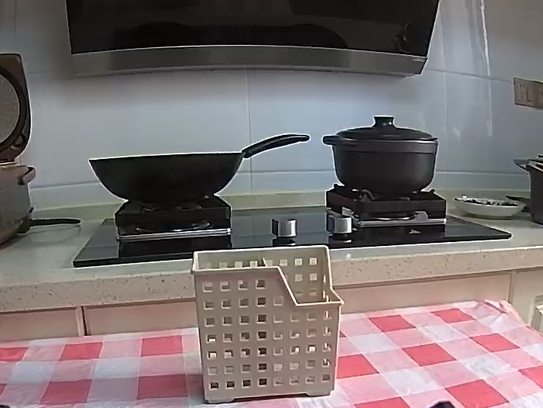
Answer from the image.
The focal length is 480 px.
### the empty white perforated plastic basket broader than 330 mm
Nope

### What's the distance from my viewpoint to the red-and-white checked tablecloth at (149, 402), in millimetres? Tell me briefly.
About 502 mm.

